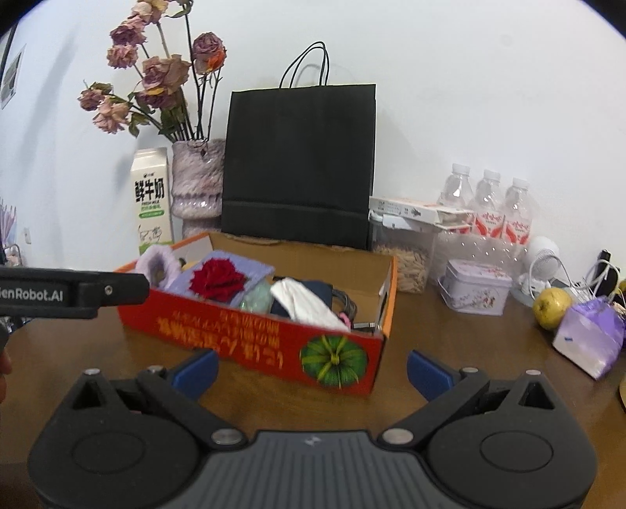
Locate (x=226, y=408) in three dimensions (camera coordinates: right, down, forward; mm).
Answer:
(-76, 109, 226)

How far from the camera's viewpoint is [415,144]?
46.4 cm

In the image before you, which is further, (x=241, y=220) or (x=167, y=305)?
(x=241, y=220)

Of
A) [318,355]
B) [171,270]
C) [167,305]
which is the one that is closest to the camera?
[318,355]

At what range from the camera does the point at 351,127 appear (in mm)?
376

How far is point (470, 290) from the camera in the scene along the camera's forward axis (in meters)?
0.396

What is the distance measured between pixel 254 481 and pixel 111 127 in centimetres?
55.4

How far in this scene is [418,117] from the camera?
0.442 metres

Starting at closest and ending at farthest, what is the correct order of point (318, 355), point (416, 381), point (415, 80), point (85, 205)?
point (416, 381) < point (318, 355) < point (415, 80) < point (85, 205)

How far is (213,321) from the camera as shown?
0.261 metres

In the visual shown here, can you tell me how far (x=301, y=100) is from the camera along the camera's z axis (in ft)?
1.268

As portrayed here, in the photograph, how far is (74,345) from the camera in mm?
268

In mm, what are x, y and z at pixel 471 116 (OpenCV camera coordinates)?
(288, -303, 412)

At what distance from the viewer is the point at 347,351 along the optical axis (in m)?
0.230

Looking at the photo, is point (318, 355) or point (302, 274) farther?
point (302, 274)

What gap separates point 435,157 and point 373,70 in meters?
0.203

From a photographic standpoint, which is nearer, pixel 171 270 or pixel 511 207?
pixel 171 270

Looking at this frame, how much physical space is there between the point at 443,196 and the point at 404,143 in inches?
4.68

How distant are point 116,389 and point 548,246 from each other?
60.0 cm

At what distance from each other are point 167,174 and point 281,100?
247mm

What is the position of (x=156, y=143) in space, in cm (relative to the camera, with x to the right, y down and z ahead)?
(-39.2, -34.6, 58.5)

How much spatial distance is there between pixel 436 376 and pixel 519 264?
484 mm

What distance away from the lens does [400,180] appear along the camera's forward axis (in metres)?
0.497
